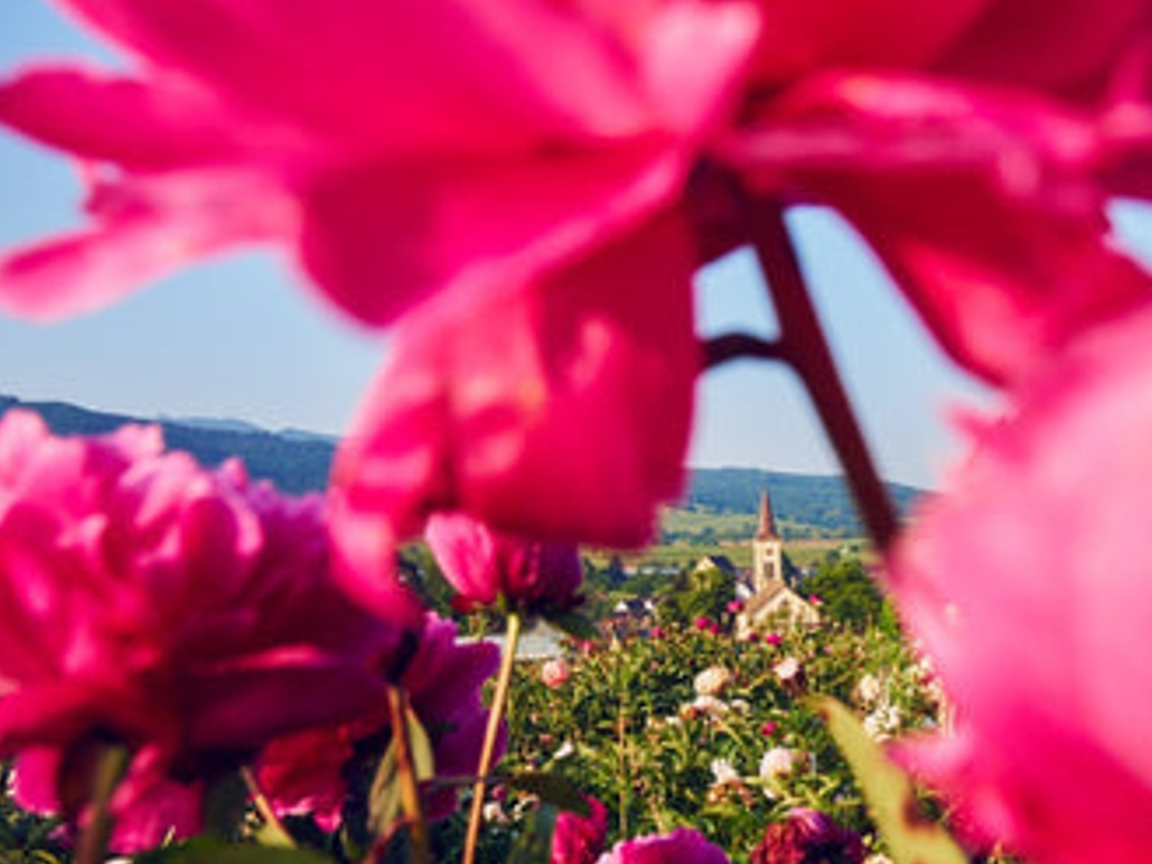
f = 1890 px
Camera distance of the blurred pink flower at (x=432, y=701)?
Answer: That's 19.4 inches.
